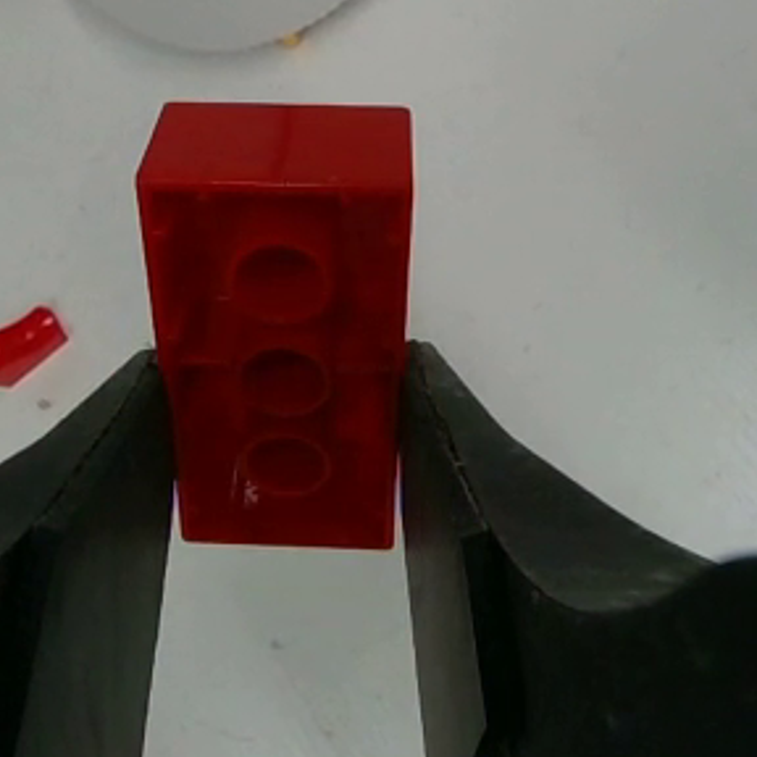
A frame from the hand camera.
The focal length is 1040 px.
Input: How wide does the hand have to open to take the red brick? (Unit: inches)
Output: 1.2 in
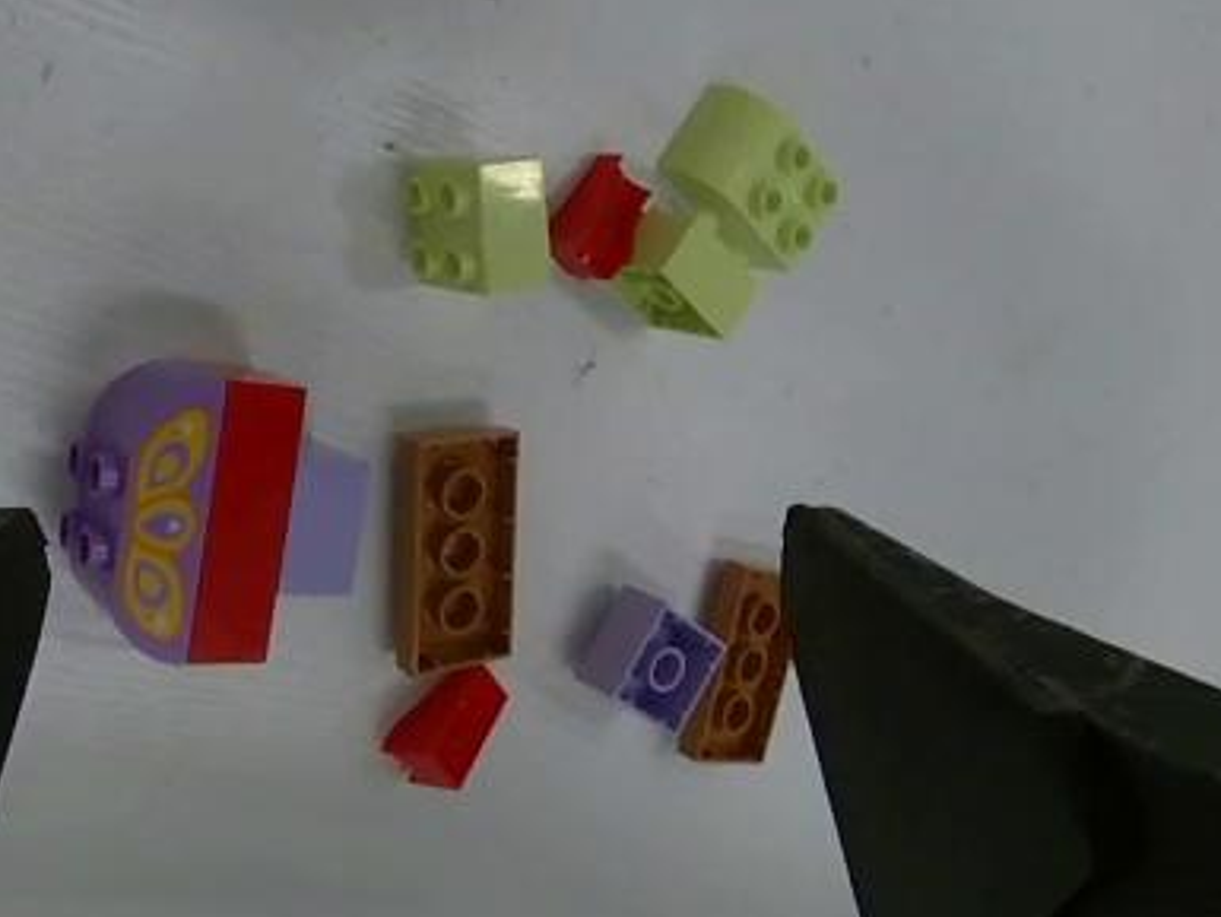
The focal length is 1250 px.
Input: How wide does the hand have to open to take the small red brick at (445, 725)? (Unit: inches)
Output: 0.9 in
